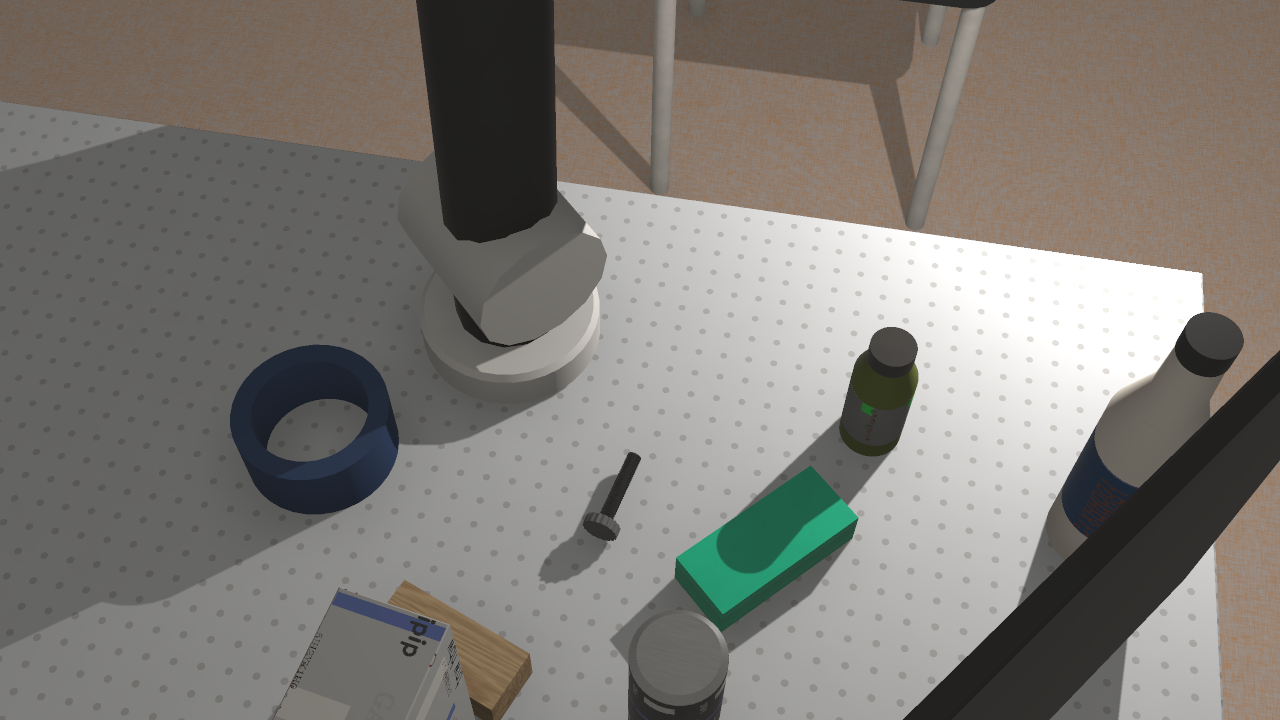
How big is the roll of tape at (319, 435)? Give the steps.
Real span ≈ 11.3 cm
Edge pixels: (281, 352), (352, 505)
Apparent span = √((352 − 281)² + (505 − 352)²) = 169 px
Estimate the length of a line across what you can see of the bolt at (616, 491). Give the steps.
Real span ≈ 6.3 cm
Edge pixels: (597, 536), (633, 452)
Apparent span = √((633 − 597)² + (536 − 452)²) = 91 px
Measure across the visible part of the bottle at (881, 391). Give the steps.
Real span ≈ 4.0 cm
Edge pixels: (850, 383), (911, 399)
Apparent span = √((911 − 850)² + (399 − 383)²) = 63 px
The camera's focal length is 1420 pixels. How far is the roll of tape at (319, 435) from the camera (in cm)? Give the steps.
Distance from the camera = focal length × real span ÷ apparent span = 1420 × 11.3 ÷ 169 = 94.9 cm
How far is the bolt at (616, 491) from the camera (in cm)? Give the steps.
Distance from the camera = focal length × real span ÷ apparent span = 1420 × 6.3 ÷ 91 = 98.3 cm
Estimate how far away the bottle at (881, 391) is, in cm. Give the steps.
Distance from the camera = focal length × real span ÷ apparent span = 1420 × 4.0 ÷ 63 = 90.2 cm
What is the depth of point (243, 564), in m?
0.916
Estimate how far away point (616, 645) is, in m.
0.888
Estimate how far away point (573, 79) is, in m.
2.234
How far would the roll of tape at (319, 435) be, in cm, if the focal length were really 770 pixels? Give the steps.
Distance from the camera = focal length × real span ÷ apparent span = 770 × 11.3 ÷ 169 = 51.5 cm
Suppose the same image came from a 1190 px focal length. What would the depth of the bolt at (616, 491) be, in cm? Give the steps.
Distance from the camera = focal length × real span ÷ apparent span = 1190 × 6.3 ÷ 91 = 82.4 cm
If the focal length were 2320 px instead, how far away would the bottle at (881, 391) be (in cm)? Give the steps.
Distance from the camera = focal length × real span ÷ apparent span = 2320 × 4.0 ÷ 63 = 147.3 cm
